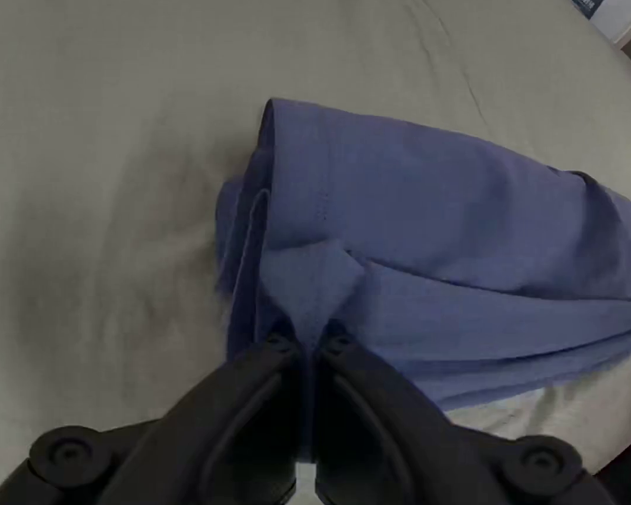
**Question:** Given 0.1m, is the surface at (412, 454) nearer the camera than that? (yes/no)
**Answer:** Yes.

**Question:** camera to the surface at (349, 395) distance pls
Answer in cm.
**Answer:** 7.9cm.

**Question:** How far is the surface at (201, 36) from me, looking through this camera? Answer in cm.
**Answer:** Estimated at 14.4cm.

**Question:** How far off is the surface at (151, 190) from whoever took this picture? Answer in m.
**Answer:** I'd estimate 0.123m.

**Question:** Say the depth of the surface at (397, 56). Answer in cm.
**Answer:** Close to 18.9cm.

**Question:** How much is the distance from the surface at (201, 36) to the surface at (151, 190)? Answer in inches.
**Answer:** Looks like 3.6in.

